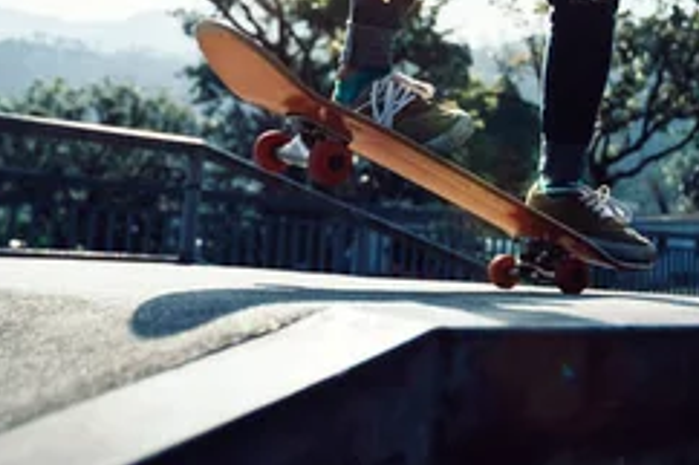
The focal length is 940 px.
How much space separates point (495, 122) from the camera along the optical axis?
38.0m

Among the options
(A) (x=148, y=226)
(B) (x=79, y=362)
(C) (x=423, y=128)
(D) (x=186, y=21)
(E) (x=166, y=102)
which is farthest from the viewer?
(E) (x=166, y=102)

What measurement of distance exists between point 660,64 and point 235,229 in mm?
27381

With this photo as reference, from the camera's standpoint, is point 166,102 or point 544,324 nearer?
point 544,324

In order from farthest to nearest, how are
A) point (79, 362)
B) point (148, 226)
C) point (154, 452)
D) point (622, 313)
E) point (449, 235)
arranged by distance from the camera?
point (449, 235)
point (148, 226)
point (622, 313)
point (79, 362)
point (154, 452)

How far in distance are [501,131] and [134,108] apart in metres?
33.0

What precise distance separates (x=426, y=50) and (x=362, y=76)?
99.3ft

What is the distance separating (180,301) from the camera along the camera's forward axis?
1.70 metres

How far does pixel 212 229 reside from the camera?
11511mm

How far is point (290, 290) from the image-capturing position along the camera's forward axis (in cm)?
206

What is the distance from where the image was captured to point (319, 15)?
32.1 metres

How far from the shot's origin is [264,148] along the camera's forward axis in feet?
10.2

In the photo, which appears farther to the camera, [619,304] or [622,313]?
[619,304]

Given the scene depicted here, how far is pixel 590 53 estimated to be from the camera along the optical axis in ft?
9.04

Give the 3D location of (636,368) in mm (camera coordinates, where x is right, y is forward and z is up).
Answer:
(410, 1311, -193)

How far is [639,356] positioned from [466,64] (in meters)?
34.1

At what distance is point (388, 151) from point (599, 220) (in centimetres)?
71

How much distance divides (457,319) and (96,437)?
20.2 inches

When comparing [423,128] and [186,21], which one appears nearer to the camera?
[423,128]

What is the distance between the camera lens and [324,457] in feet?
3.29

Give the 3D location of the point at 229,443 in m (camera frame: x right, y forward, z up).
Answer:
(-0.11, 0.92, -0.19)

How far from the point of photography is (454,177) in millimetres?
2879

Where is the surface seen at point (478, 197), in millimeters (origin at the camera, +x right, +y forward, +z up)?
(416, 2972, 113)
